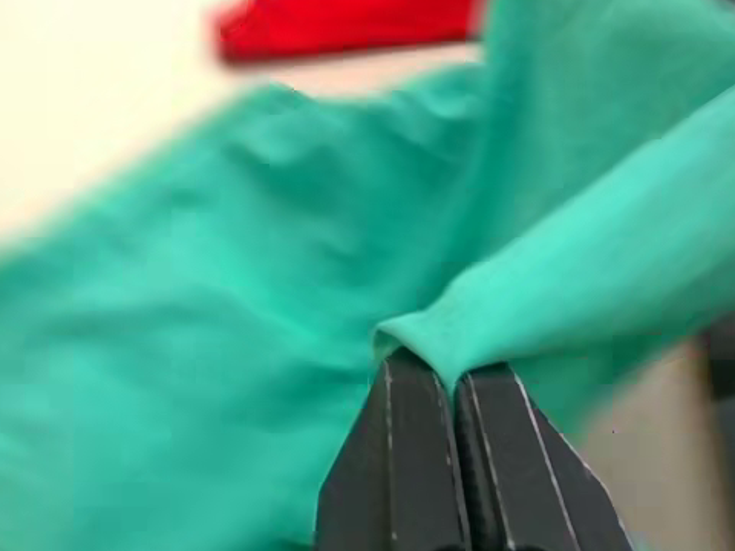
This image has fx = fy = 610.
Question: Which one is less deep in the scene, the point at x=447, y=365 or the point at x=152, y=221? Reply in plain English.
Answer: Of the point at x=447, y=365 and the point at x=152, y=221, the lower depth value goes to the point at x=447, y=365.

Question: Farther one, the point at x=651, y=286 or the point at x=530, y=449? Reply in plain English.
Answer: Of the pair the point at x=651, y=286 and the point at x=530, y=449, the one farther out is the point at x=651, y=286.

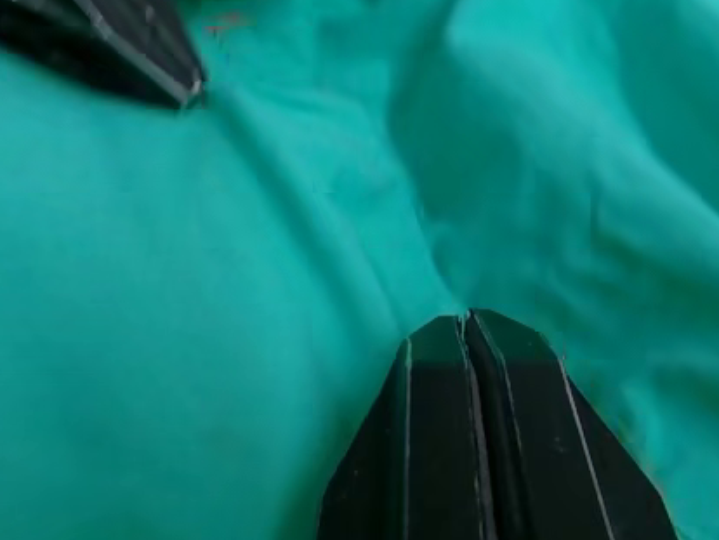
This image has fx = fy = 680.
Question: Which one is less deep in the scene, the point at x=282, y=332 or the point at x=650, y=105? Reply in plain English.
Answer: Of the point at x=282, y=332 and the point at x=650, y=105, the lower depth value goes to the point at x=282, y=332.

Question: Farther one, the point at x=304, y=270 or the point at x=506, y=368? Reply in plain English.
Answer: Of the pair the point at x=304, y=270 and the point at x=506, y=368, the one farther out is the point at x=304, y=270.

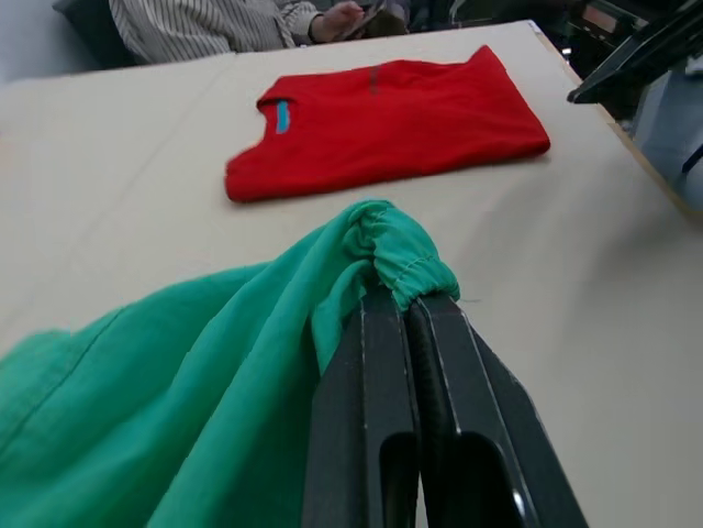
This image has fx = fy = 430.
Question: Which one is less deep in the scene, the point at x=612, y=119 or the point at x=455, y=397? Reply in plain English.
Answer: Of the point at x=612, y=119 and the point at x=455, y=397, the lower depth value goes to the point at x=455, y=397.

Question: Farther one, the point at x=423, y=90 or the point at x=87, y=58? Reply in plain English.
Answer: Of the pair the point at x=423, y=90 and the point at x=87, y=58, the one farther out is the point at x=87, y=58.

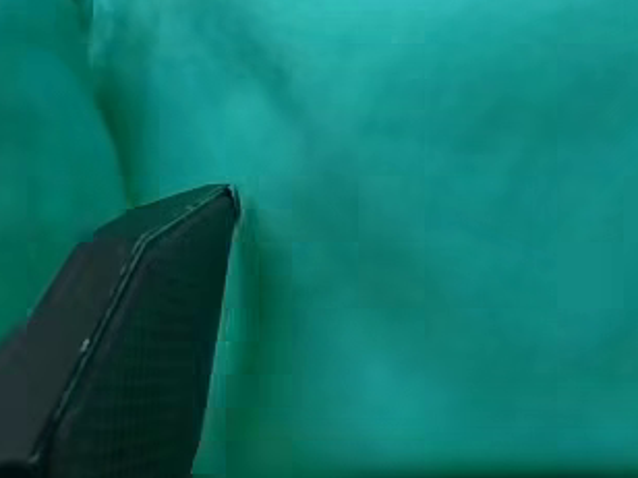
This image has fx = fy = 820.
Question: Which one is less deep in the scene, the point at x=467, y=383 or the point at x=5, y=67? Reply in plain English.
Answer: Of the point at x=467, y=383 and the point at x=5, y=67, the lower depth value goes to the point at x=467, y=383.

